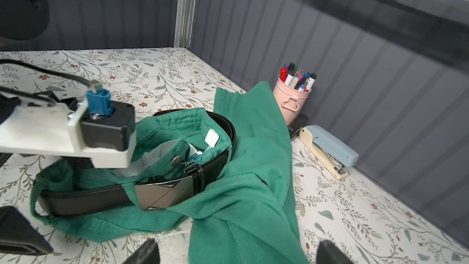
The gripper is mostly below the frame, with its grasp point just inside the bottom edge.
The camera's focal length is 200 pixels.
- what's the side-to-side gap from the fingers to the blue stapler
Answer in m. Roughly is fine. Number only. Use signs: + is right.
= +0.22
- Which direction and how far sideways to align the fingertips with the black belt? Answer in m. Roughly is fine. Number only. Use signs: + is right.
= -0.10
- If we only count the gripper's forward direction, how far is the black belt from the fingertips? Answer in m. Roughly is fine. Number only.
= 0.13
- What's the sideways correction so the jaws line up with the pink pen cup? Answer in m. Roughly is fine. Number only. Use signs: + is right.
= +0.12
